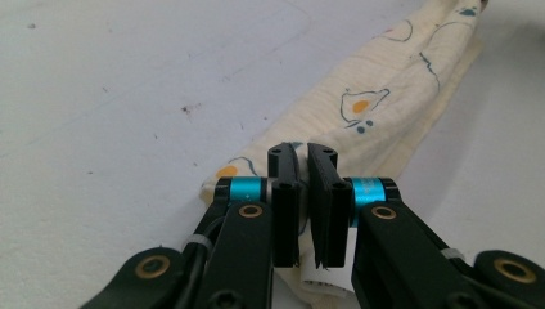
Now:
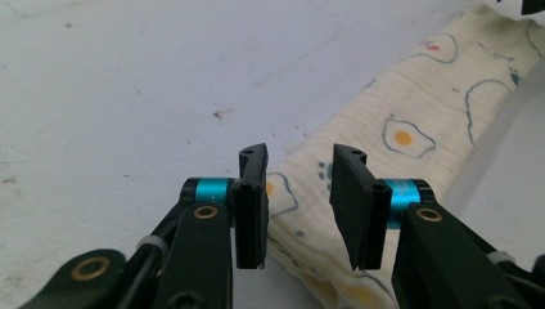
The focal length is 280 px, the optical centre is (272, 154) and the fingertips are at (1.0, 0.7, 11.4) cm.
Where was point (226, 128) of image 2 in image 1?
[194, 122]
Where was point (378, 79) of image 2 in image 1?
[339, 64]
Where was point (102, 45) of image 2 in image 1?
[68, 45]
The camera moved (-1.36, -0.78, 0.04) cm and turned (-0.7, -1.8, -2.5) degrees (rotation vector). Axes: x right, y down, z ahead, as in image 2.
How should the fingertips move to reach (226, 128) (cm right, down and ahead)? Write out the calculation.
Match in image 1: (194, 122)
Lens distortion: small
Corrected for the turn = (194, 122) rotated by (0.7, 1.8, 2.5) degrees = (205, 116)
Parallax in x = 205 - 226 = -21 px
Pixels from centre = 205 - 272 = -67 px
Depth = (focal length * move right - pixels from centre * move ahead) / parallax = (280 * (-1.36) - (-67) * 0.04) / (-21) = (-380.8 - (-2.68)) / (-21) = -378.12 / (-21) = 18.0 cm
Right of the camera = (x - centre x) * depth / focal length = (226 - 272) * 18.0 / 280 = -3.0 cm
Down from the camera = (y - centre y) * depth / focal length = (128 - 154) * 18.0 / 280 = -1.7 cm
Offset = (right, down, depth) - fingertips = (-3.0, -1.7, 18.0) - (1.0, 0.7, 11.4) = (-4.0, -2.4, 6.6) cm
Would closing now pinch that exact spot? no
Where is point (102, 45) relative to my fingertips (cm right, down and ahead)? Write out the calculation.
Match in image 1: (68, 45)
Lens distortion: small
Corrected for the turn = (68, 45) rotated by (0.7, 1.8, 2.5) degrees = (85, 35)
Parallax in x = 85 - 102 = -17 px
Pixels from centre = 85 - 272 = -187 px
Depth = (focal length * move right - pixels from centre * move ahead) / parallax = (280 * (-1.36) - (-187) * 0.04) / (-17) = (-380.8 - (-7.48)) / (-17) = -373.32 / (-17) = 22.0 cm
Right of the camera ~ -13.6 cm
Down from the camera ~ -8.6 cm
Offset = (right, down, depth) - fingertips = (-13.6, -8.6, 22.0) - (1.0, 0.7, 11.4) = (-14.6, -9.3, 10.6) cm
Would closing now pinch that exact spot? no
